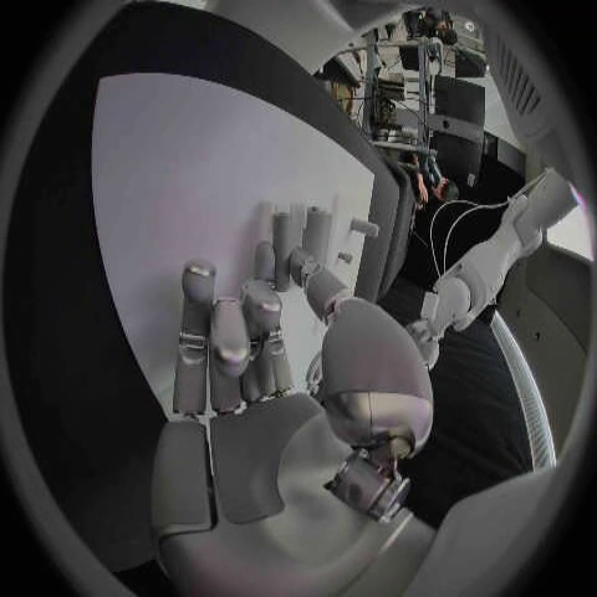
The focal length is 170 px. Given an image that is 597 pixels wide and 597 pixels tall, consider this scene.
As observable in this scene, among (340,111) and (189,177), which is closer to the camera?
(189,177)

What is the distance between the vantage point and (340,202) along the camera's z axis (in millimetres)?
215

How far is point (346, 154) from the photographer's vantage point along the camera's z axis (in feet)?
0.647

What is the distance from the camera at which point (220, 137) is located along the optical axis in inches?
3.41

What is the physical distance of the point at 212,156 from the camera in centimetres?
8.7

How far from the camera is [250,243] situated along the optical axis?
0.438 feet

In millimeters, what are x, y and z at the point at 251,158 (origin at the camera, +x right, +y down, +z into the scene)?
(-34, -84, 108)

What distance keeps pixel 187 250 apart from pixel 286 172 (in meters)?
0.100

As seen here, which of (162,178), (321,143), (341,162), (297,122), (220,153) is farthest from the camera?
(341,162)

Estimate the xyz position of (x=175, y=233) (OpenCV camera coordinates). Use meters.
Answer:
(-0.076, -0.032, 0.087)

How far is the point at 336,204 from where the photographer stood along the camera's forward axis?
209mm

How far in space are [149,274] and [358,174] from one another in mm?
292

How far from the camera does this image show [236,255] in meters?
0.127

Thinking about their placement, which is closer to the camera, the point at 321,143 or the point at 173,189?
the point at 173,189

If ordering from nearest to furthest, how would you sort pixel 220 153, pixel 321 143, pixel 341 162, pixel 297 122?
pixel 220 153
pixel 297 122
pixel 321 143
pixel 341 162

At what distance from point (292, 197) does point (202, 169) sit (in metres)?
0.087

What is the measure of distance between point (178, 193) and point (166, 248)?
28 mm

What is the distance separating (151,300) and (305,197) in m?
0.156

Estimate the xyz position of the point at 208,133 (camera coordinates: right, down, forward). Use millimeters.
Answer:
(-57, -84, 80)

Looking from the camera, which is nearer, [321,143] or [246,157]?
[246,157]

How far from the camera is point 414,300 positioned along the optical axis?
2.149 meters

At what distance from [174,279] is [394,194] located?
0.657 meters

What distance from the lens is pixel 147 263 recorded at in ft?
0.255
